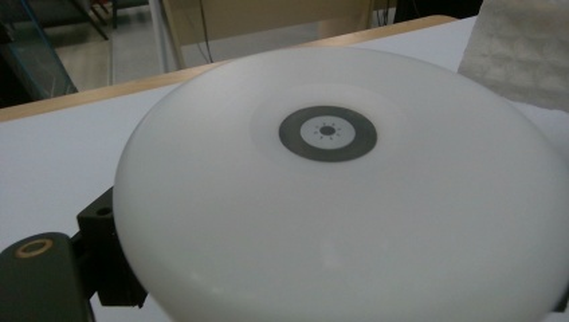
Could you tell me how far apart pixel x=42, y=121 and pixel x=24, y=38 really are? about 139 cm
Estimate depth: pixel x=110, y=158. about 25 cm
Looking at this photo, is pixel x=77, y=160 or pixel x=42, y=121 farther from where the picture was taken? pixel x=42, y=121
